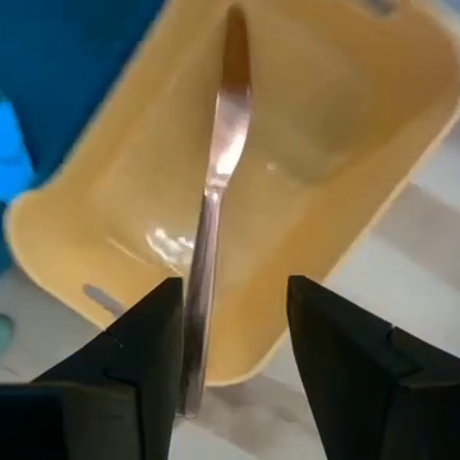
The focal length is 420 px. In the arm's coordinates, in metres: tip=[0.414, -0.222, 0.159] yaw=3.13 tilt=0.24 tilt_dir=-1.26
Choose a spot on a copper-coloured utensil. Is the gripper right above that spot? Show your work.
Copper-coloured utensil: pixel (212, 219)
Going straight down, the gripper lands at: (239, 223)
Gap right in the picture ≈ -0.014 m
Gap up in the picture ≈ 0.009 m
Picture right, in the arm's axes = (cos(yaw), sin(yaw)) = (cos(3.13), sin(3.13)) = (-1.000, 0.012)
Picture up, in the arm's axes = (-sin(yaw), cos(yaw)) = (-0.012, -1.000)
Move = gap right * picture right + gap up * picture up = -0.014 * (-1.000, 0.012) + 0.009 * (-0.012, -1.000) = (0.014, -0.009) m
Target = tip + move = (0.414, -0.222) + (0.014, -0.009) = (0.428, -0.231) m
Distance to move = sqrt(0.014^2 + (-0.009)^2) = 0.017 m
Lined up (within 0.02 m)? 0.017 < 0.02, so yes
